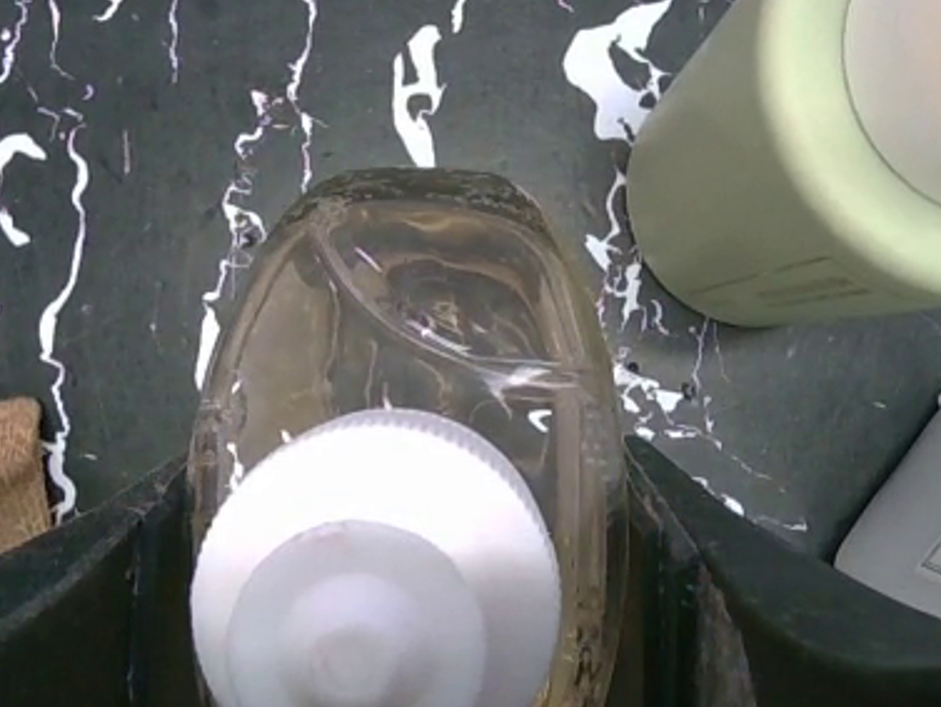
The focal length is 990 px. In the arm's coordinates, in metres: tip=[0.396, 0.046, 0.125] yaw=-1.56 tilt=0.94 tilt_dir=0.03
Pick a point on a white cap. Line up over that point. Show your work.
White cap: pixel (375, 600)
Spot straight below the gripper: (420, 452)
Offset right in the picture ≈ 0.000 m
Offset up in the picture ≈ -0.009 m
Picture right, in the arm's axes = (cos(yaw), sin(yaw)) = (cos(-1.56), sin(-1.56)) = (0.011, -1.000)
Picture up, in the arm's axes = (-sin(yaw), cos(yaw)) = (1.000, 0.011)
Move = offset right * picture right + offset up * picture up = 0.000 * (0.011, -1.000) + (-0.009) * (1.000, 0.011) = (-0.009, 0.000) m
Goal = tip + move = (0.396, 0.046) + (-0.009, 0.000) = (0.387, 0.046) m
Length of the move = sqrt((-0.009)^2 + 0.000^2) = 0.009 m
Lined up before moving (within 0.02 m)? 0.009 < 0.02, so yes
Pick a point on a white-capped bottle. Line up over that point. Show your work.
White-capped bottle: pixel (408, 455)
Spot straight below the gripper: (420, 452)
Offset right in the picture ≈ 0.003 m
Offset up in the picture ≈ 0.003 m
Picture right, in the arm's axes = (cos(yaw), sin(yaw)) = (cos(-1.56), sin(-1.56)) = (0.011, -1.000)
Picture up, in the arm's axes = (-sin(yaw), cos(yaw)) = (1.000, 0.011)
Move = offset right * picture right + offset up * picture up = 0.003 * (0.011, -1.000) + 0.003 * (1.000, 0.011) = (0.003, -0.003) m
Goal = tip + move = (0.396, 0.046) + (0.003, -0.003) = (0.399, 0.043) m
Length of the move = sqrt(0.003^2 + (-0.003)^2) = 0.004 m
Lined up before moving (within 0.02 m)? 0.004 < 0.02, so yes
